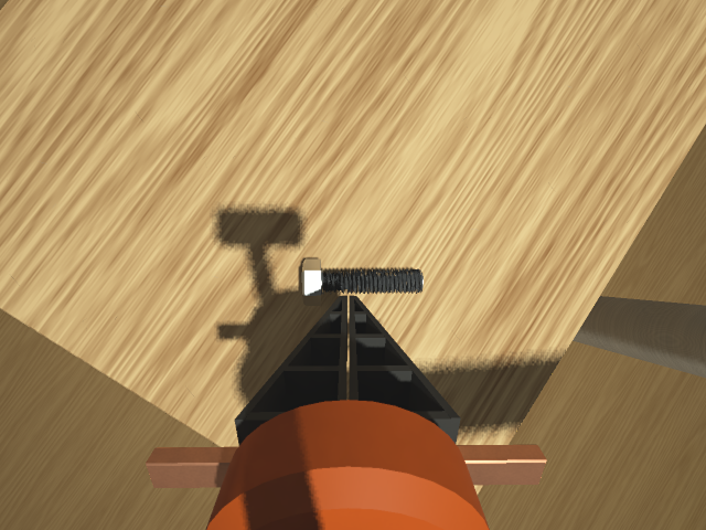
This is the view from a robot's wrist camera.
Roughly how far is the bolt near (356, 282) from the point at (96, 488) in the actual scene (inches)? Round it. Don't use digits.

Fifty-eight inches.

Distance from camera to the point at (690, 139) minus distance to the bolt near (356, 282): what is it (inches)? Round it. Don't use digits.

Two inches.

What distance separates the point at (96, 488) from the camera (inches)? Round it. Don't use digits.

Forty-four inches.

